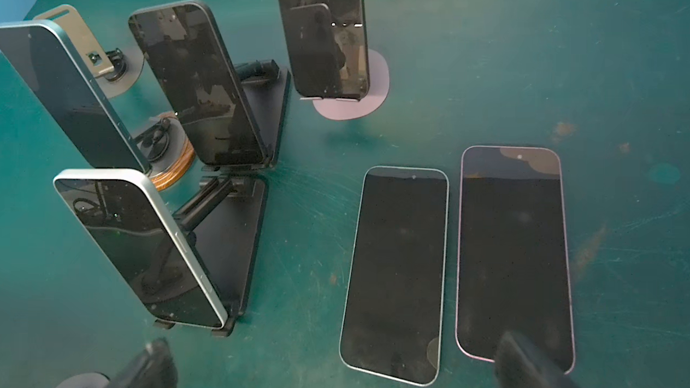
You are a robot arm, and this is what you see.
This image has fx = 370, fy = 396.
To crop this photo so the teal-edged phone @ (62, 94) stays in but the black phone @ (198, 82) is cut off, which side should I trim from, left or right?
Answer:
right
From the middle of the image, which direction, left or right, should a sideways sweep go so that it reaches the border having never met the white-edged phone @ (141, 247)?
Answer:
right
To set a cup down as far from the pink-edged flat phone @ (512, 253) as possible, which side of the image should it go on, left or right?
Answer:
left
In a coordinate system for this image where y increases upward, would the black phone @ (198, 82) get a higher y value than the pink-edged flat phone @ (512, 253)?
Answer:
yes
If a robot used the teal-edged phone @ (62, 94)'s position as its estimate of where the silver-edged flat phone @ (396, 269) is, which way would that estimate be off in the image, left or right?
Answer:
left
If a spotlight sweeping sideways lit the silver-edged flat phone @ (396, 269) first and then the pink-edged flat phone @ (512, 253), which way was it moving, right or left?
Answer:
right
